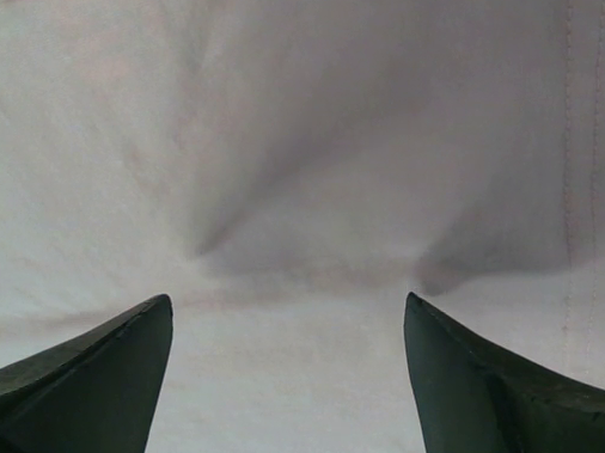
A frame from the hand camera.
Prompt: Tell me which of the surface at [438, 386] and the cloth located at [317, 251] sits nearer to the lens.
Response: The surface at [438, 386]

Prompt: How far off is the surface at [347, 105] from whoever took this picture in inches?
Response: 4.9in

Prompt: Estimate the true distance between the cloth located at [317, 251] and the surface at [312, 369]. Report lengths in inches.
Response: 2.3in

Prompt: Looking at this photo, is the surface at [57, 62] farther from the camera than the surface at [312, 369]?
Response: No

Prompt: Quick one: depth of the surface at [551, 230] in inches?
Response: 5.3in

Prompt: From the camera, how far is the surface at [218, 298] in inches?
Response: 6.7in

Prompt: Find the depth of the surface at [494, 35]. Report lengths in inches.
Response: 4.4in

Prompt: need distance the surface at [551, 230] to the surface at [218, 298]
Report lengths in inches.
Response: 4.4in

